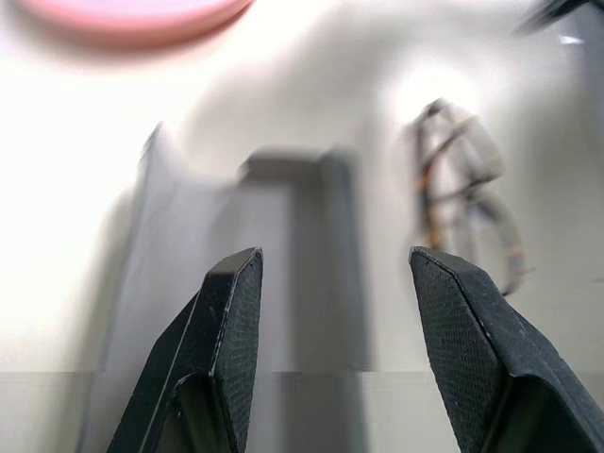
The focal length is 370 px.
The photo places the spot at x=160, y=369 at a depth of 6 centimeters.
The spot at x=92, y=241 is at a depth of 19 centimeters.
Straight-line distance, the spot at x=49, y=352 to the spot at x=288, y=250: 12 centimeters.
